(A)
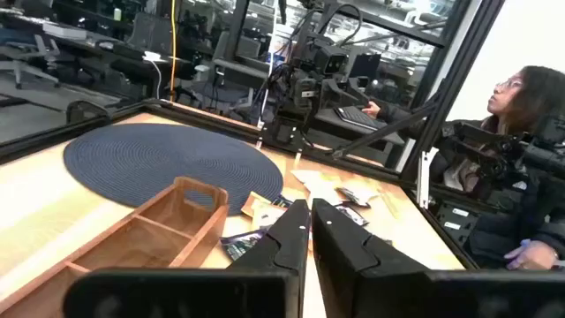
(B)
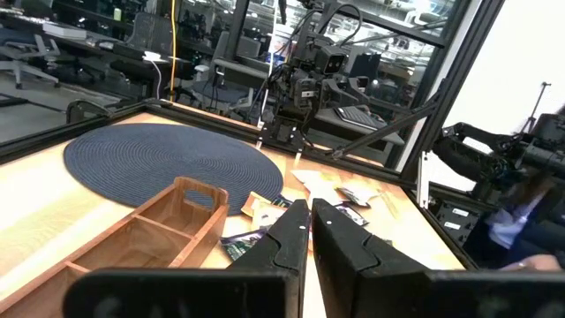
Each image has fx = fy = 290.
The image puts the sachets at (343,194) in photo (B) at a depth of 600 mm.
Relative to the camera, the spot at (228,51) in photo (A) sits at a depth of 1133 mm.
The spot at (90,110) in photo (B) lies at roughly 581 mm from the camera.
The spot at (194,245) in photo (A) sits 276 mm from the camera.
